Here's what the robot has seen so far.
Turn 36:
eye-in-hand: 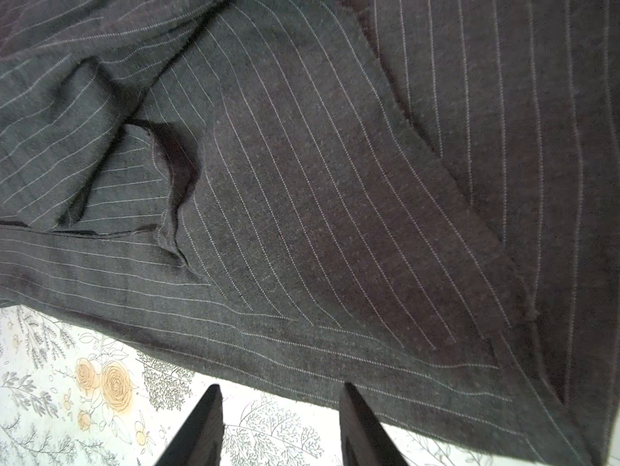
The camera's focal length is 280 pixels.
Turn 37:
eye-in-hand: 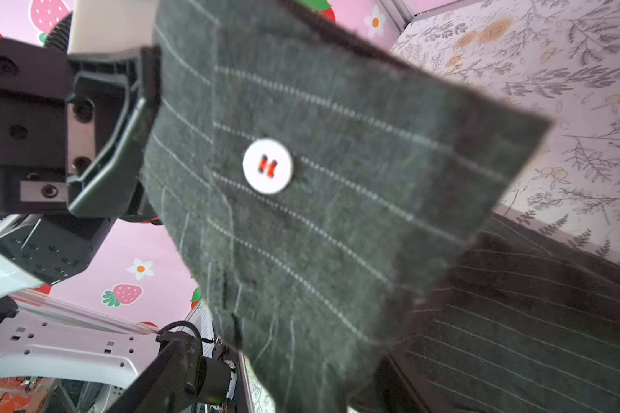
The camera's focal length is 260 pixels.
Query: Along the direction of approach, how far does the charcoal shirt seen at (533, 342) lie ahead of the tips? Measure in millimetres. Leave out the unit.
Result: 69
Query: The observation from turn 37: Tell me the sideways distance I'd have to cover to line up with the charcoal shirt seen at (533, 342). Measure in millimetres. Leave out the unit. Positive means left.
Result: -196
